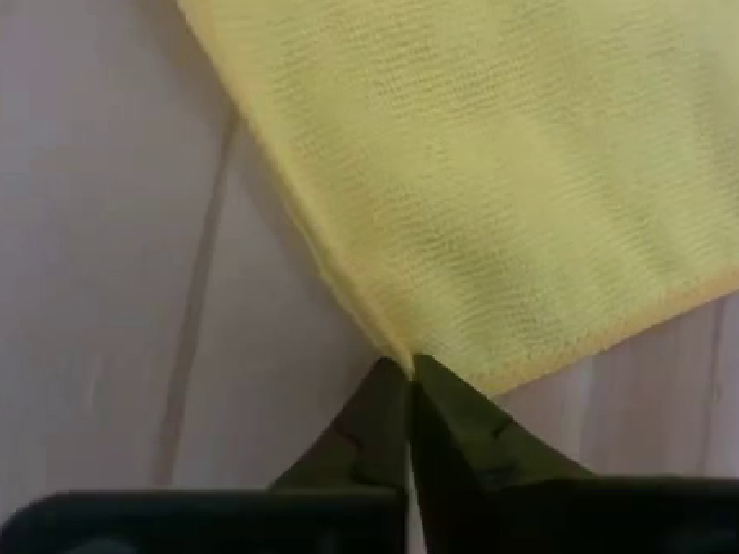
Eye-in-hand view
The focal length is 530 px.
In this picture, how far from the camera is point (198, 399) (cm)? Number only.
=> 10.1
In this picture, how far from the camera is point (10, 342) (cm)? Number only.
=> 9.3
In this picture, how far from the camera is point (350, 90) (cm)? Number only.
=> 10.7
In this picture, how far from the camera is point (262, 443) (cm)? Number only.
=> 10.4
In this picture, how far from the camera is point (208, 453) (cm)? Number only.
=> 10.1
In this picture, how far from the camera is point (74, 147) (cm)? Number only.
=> 9.7
